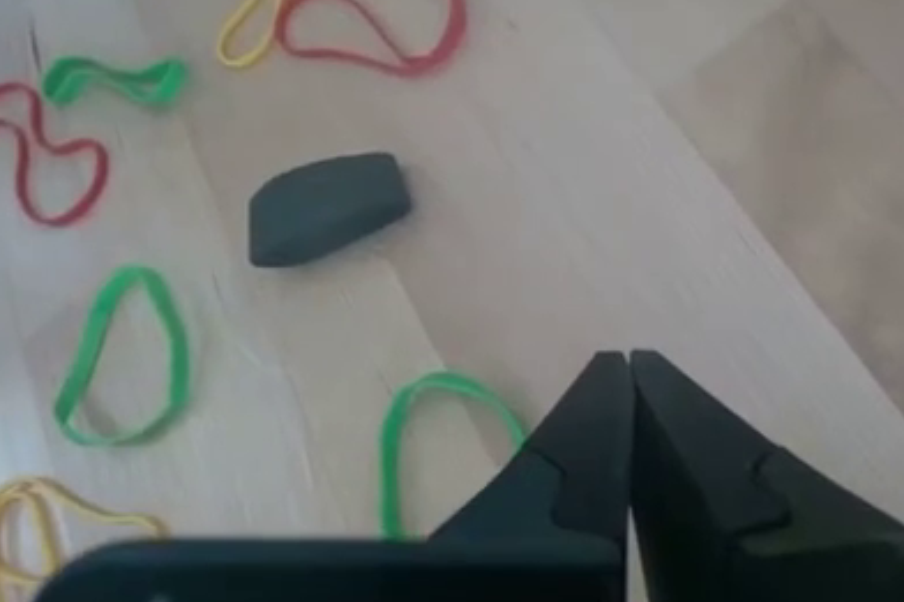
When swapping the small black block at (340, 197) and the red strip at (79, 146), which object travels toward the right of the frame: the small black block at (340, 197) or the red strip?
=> The red strip
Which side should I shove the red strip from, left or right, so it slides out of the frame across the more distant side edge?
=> Left
